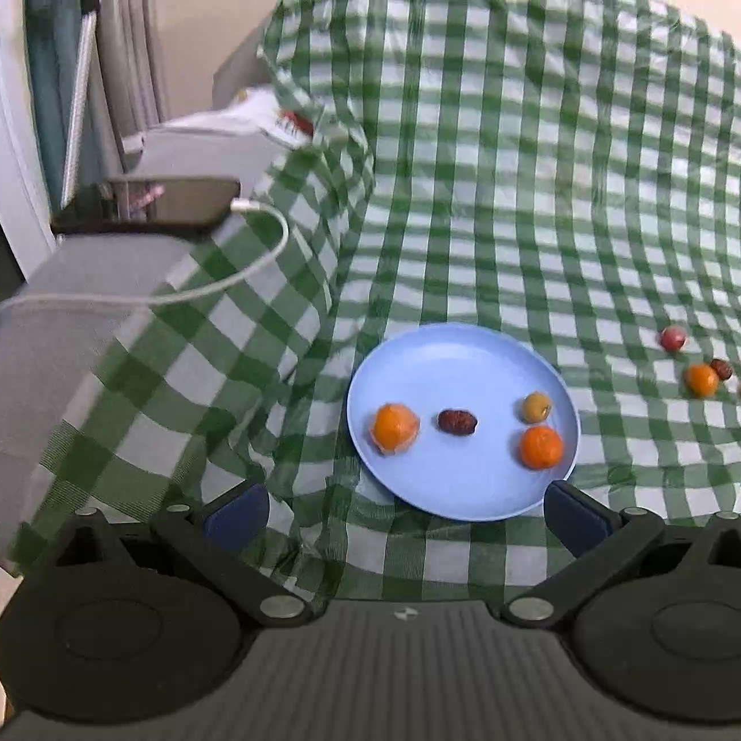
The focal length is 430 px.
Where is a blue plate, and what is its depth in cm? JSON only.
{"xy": [461, 353], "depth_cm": 40.8}
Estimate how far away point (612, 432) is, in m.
0.371
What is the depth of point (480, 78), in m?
0.507
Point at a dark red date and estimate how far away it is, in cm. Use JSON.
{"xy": [456, 421], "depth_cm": 34.7}
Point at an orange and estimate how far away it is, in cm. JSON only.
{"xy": [541, 446], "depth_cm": 32.9}
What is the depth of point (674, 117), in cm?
49.7
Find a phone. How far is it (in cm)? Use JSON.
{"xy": [166, 206], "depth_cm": 26.8}
